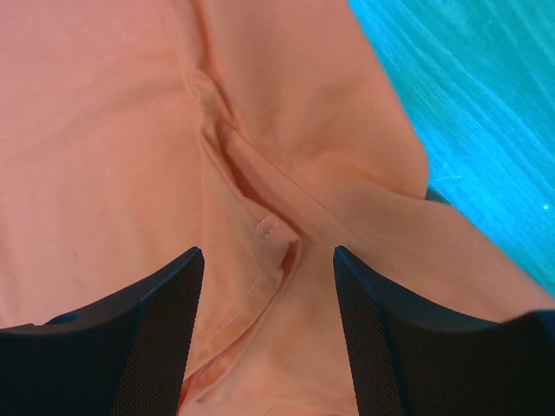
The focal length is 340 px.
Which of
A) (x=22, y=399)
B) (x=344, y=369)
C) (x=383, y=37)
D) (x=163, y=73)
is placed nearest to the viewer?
(x=22, y=399)

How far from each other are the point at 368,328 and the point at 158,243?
14.2cm

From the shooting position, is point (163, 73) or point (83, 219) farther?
point (83, 219)

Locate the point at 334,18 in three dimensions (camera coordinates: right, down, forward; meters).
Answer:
(0.023, -0.080, 0.141)

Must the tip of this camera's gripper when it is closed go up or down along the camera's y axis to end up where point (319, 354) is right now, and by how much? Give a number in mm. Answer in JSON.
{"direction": "down", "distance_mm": 62}

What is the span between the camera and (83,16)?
6.75 inches

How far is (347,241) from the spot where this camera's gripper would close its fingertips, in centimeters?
4.3

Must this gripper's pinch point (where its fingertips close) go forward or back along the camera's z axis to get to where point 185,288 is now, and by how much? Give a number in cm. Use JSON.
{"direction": "back", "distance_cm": 2.8}

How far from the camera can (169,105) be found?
0.173m

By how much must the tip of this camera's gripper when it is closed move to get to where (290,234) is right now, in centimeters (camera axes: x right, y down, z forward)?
(1.1, -0.7, 2.1)

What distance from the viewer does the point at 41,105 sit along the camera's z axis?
0.629ft

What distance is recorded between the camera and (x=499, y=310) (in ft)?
0.514

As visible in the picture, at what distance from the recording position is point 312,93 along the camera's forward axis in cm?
15.2

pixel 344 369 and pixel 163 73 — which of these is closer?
pixel 163 73

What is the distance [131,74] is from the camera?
0.569 feet

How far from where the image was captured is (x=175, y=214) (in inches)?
7.47

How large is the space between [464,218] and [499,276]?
31 mm

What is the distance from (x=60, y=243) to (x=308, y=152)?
0.558 feet

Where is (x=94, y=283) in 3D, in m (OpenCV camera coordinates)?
(-0.119, 0.047, 0.219)

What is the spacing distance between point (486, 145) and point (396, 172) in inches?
1.52

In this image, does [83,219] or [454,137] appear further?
[83,219]

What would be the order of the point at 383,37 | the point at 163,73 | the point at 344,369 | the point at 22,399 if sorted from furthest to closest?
the point at 344,369 → the point at 163,73 → the point at 383,37 → the point at 22,399

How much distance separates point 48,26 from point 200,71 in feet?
0.294

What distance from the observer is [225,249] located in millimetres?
186

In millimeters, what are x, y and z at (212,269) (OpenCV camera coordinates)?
(-37, 33, 191)

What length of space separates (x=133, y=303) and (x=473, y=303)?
14.9cm

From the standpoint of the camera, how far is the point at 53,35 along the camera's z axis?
0.584 feet
